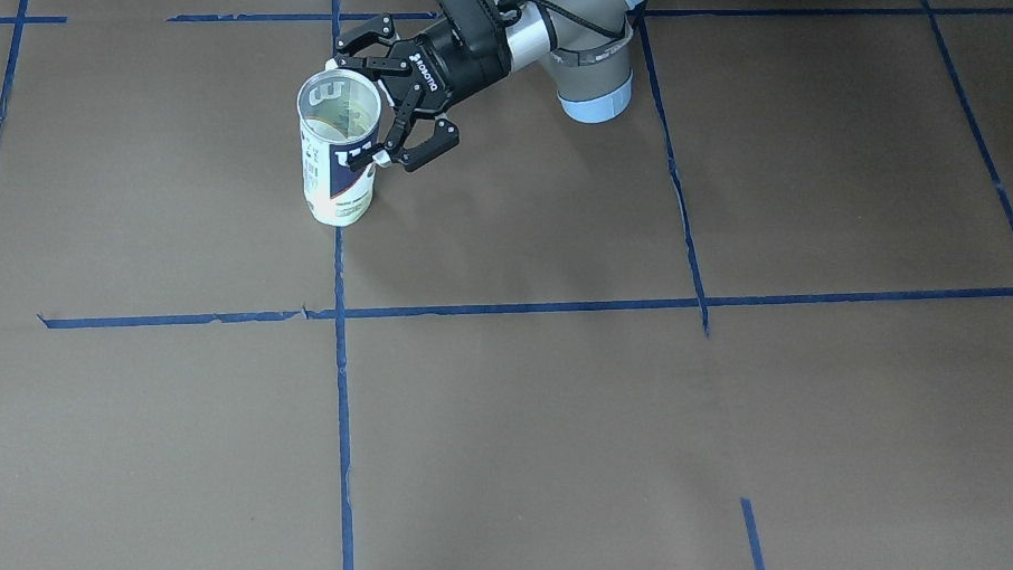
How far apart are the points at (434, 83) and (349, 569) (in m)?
0.464
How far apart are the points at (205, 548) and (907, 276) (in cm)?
81.9
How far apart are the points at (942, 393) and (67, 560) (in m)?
0.909
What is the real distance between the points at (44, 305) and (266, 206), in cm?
25.8
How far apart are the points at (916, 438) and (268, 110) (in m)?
0.798
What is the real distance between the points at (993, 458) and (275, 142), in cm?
84.6
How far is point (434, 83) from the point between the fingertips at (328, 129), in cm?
10.8
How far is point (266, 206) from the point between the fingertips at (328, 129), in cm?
19.4
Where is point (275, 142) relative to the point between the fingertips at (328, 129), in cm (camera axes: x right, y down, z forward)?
-7.9, -0.7, 19.4
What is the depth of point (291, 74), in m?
0.958
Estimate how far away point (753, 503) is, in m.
0.773
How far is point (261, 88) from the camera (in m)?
0.952
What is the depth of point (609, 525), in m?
0.758
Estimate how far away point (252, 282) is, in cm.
84.5
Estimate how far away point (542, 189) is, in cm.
91.0
